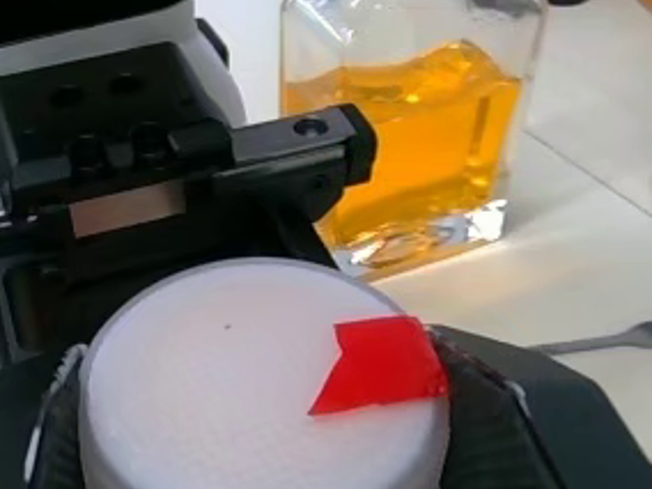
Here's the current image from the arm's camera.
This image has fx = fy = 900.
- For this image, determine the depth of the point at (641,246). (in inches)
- About 17.0 inches.
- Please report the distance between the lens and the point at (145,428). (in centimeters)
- Around 8.3 centimeters.
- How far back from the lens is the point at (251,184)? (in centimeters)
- The point at (251,184) sits about 14.3 centimeters away.
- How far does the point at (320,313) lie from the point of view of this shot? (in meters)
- Roughly 0.097 meters.
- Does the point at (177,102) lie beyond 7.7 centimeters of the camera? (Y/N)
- Y
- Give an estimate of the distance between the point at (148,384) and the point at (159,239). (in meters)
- My estimate is 0.059 meters.
